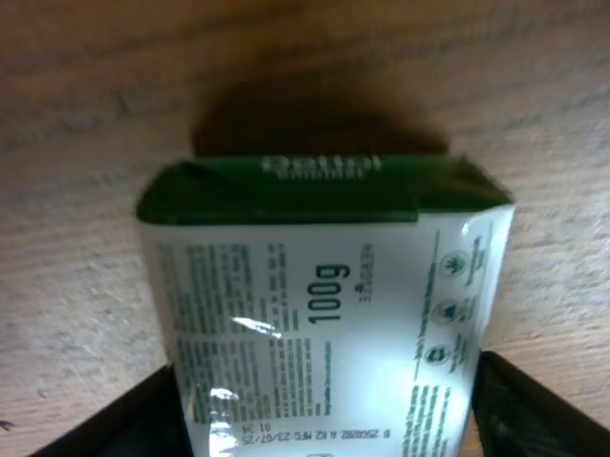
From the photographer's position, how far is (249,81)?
0.242 ft

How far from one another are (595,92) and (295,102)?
0.056 m

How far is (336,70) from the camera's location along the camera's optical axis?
72 millimetres

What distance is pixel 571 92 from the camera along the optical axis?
0.073 meters

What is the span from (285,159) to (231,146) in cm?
1.5

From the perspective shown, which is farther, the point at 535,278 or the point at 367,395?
the point at 535,278

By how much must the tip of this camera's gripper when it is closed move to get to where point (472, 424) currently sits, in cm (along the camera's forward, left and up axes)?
(1.8, -4.0, -2.2)

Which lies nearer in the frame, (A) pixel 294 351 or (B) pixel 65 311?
(A) pixel 294 351

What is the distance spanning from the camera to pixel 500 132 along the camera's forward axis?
0.251ft

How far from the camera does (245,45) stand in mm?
71

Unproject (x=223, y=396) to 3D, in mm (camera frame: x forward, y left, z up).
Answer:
(71, 14, -29)

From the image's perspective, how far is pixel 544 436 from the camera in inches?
2.41

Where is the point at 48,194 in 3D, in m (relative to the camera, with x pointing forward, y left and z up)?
(0.085, 0.050, 0.007)

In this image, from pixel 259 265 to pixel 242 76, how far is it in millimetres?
35

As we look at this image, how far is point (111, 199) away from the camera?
0.085 metres

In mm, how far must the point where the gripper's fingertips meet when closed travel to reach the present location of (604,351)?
72

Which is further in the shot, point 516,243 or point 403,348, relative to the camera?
point 516,243

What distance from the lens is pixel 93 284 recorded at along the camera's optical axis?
0.310 ft

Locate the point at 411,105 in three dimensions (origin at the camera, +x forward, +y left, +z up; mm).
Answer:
(75, -20, 23)

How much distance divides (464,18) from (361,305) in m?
0.051

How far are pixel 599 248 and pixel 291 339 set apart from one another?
0.240 ft

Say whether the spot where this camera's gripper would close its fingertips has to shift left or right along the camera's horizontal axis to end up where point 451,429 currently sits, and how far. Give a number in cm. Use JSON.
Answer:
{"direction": "right", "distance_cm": 2.1}

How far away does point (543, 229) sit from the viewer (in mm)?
86

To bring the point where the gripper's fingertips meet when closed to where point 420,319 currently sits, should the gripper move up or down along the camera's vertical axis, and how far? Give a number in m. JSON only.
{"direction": "up", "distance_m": 0.020}

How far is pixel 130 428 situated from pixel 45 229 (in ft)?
0.149
